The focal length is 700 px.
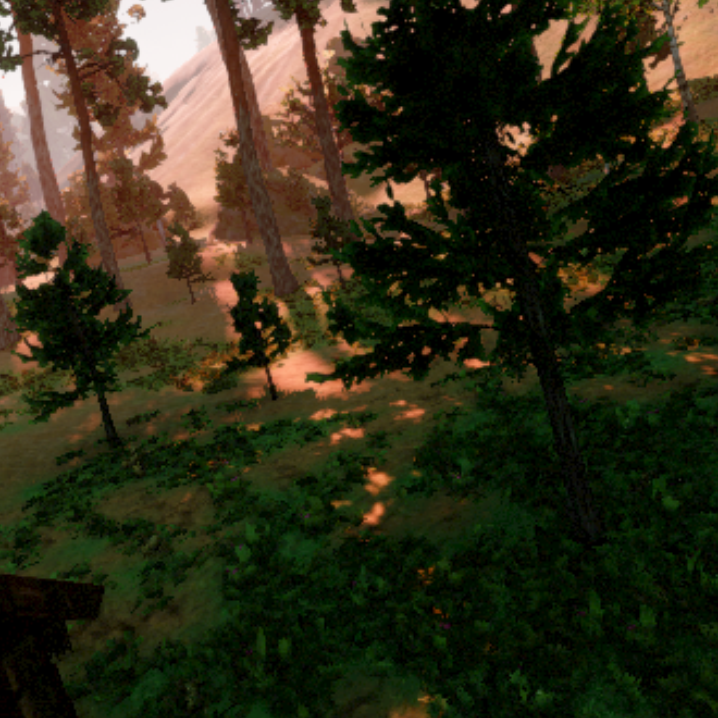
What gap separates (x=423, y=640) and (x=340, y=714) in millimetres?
1258

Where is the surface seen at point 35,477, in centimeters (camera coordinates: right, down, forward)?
(-816, 294, 1728)

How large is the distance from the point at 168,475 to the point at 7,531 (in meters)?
3.49

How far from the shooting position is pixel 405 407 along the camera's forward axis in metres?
15.6

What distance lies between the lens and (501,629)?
8607 mm

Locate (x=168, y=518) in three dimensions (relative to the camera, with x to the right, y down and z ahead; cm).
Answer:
(-368, 300, 1342)

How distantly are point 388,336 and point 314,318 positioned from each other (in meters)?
17.0

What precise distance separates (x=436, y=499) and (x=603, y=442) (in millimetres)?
2764

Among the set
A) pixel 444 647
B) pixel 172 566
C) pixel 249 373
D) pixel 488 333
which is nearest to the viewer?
pixel 444 647

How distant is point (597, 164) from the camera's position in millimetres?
28918

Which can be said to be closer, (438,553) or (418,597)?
(418,597)

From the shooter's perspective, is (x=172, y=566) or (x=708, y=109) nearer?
(x=172, y=566)

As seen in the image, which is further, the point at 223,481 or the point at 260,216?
the point at 260,216

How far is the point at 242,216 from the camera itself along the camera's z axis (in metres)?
36.9

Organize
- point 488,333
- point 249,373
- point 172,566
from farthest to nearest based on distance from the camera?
point 249,373 → point 488,333 → point 172,566

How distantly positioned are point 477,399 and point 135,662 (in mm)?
8009

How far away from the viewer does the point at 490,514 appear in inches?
418

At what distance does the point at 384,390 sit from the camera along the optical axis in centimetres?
1744

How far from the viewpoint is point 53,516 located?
1486cm

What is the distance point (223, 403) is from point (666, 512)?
12.9m

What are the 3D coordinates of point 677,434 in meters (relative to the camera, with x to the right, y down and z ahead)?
(4.80, 1.08, 11.27)

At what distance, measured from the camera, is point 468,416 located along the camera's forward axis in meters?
14.0

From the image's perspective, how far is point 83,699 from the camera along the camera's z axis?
9.65m
